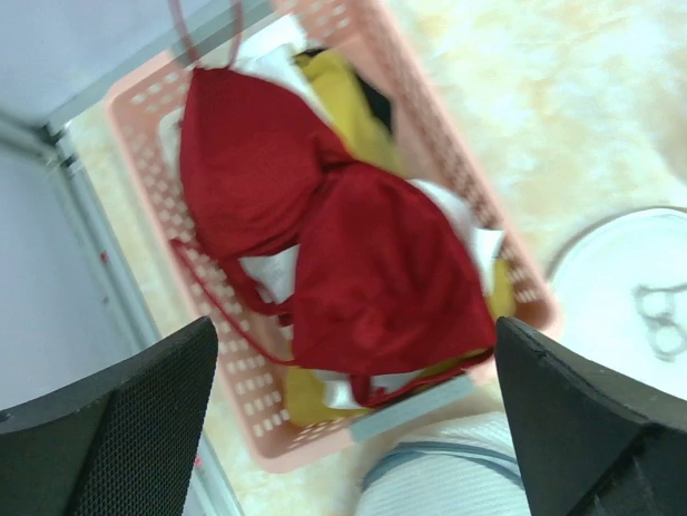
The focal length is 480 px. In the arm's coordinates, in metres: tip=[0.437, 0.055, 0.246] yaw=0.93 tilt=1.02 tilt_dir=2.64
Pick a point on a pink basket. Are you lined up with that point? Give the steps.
Pink basket: pixel (353, 25)
Going straight down, the gripper lands at: (410, 332)
Offset right in the image: about -0.048 m
Offset up in the image: about 0.245 m
Image right, in the arm's axes = (cos(yaw), sin(yaw)) = (cos(0.93), sin(0.93)) = (0.598, 0.802)
Image up, in the arm's axes = (-sin(yaw), cos(yaw)) = (-0.802, 0.598)
Move = offset right * image right + offset up * image up = -0.048 * (0.598, 0.802) + 0.245 * (-0.802, 0.598) = (-0.225, 0.108) m
Goal = tip + move = (0.437, 0.055) + (-0.225, 0.108) = (0.212, 0.163) m
Distance to move = sqrt((-0.225)^2 + 0.108^2) = 0.250 m
Lined up (within 0.02 m)? 0.250 >= 0.02, so no
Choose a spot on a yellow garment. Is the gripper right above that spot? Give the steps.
Yellow garment: pixel (360, 128)
Going straight down, the gripper lands at: (410, 332)
Offset right in the image: about -0.036 m
Offset up in the image: about 0.144 m
Image right, in the arm's axes = (cos(yaw), sin(yaw)) = (cos(0.93), sin(0.93)) = (0.598, 0.802)
Image up, in the arm's axes = (-sin(yaw), cos(yaw)) = (-0.802, 0.598)
Move = offset right * image right + offset up * image up = -0.036 * (0.598, 0.802) + 0.144 * (-0.802, 0.598) = (-0.137, 0.057) m
Goal = tip + move = (0.437, 0.055) + (-0.137, 0.057) = (0.300, 0.112) m
Distance to move = sqrt((-0.137)^2 + 0.057^2) = 0.148 m
Lined up (within 0.02 m)? 0.148 >= 0.02, so no
